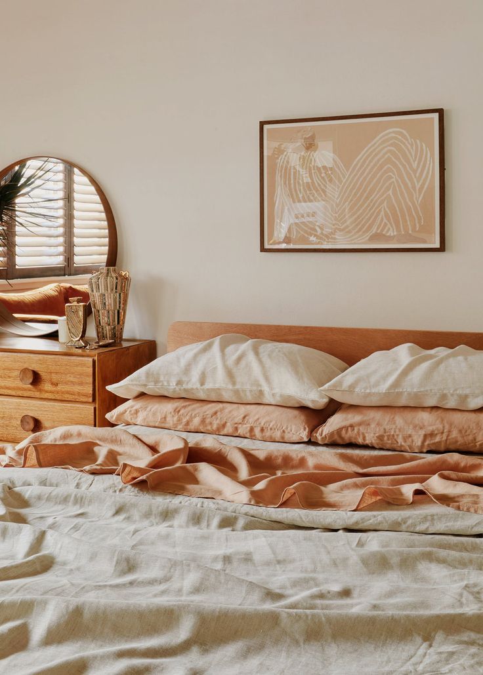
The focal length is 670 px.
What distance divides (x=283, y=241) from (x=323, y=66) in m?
0.70

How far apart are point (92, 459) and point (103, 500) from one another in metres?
0.37

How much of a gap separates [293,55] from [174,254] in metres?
0.95

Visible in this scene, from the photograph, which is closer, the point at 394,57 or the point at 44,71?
the point at 394,57

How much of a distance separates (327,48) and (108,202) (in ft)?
3.76

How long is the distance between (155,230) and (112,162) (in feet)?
1.22

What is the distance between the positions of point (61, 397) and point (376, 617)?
1.91 meters

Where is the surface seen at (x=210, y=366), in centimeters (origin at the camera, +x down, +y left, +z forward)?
(10, 10, 226)

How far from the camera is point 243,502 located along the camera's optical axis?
5.10ft

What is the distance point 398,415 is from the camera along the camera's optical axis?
2010 mm

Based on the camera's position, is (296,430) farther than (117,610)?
Yes

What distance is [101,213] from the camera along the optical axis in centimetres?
303

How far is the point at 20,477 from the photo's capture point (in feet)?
5.63

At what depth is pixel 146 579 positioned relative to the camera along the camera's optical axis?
116 centimetres

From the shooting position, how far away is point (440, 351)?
7.23 feet

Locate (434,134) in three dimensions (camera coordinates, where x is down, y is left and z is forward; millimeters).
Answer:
(-762, -720, 2518)

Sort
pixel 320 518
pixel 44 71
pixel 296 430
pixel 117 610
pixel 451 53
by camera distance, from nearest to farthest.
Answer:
pixel 117 610 → pixel 320 518 → pixel 296 430 → pixel 451 53 → pixel 44 71

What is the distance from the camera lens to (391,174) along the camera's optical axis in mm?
2578

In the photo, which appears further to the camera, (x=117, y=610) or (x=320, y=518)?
(x=320, y=518)

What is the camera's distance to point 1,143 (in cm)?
324

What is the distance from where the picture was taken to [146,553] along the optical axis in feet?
4.01

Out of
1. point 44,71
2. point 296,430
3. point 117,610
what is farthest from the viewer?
point 44,71

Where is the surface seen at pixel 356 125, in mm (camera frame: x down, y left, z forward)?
(-822, -446, 2607)
